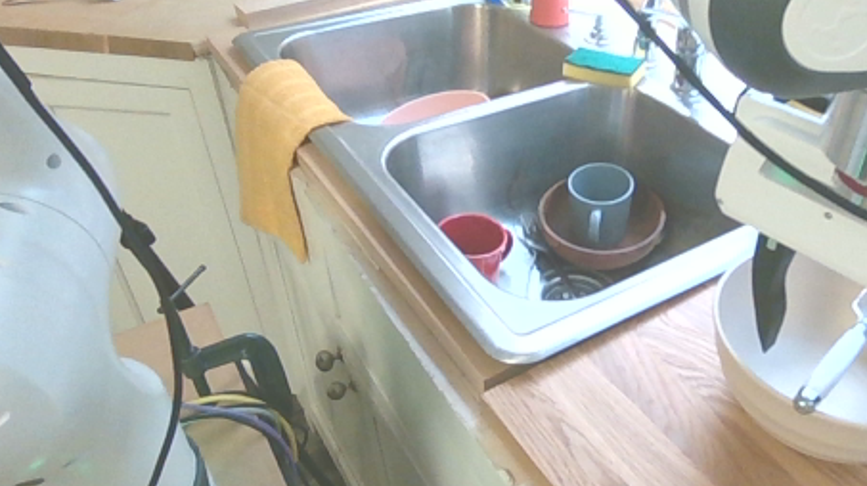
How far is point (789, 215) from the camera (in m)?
0.460
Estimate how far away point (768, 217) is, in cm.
47.2
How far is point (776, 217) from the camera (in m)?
0.468
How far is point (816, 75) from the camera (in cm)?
31.5
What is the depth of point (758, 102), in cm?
46.2
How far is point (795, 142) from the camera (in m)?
0.437
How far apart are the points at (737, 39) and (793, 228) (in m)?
0.183
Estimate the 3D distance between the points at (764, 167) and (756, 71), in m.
0.150
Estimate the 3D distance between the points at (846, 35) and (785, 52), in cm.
2.5
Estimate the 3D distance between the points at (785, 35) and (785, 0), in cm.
1.4
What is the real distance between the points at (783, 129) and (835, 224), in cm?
6.3
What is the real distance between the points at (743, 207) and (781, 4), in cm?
20.3
